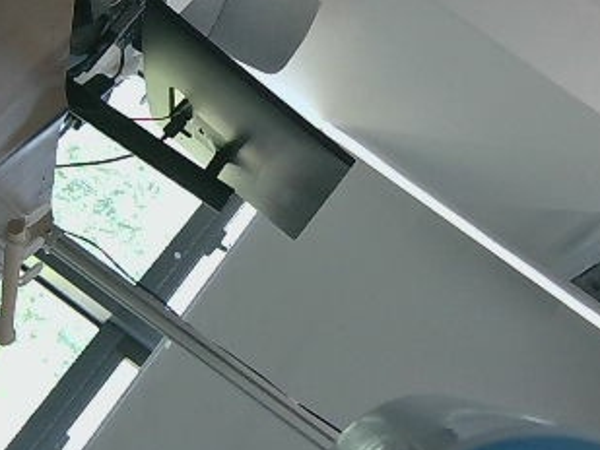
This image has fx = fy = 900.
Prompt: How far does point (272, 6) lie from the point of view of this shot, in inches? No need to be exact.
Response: 95in.

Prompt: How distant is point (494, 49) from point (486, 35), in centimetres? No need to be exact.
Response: 4cm.

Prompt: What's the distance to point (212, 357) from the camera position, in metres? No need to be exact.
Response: 1.44m.

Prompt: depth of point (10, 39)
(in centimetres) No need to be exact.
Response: 87cm.

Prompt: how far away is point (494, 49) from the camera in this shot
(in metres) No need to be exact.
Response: 2.38m.

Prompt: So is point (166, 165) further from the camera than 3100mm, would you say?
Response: No.

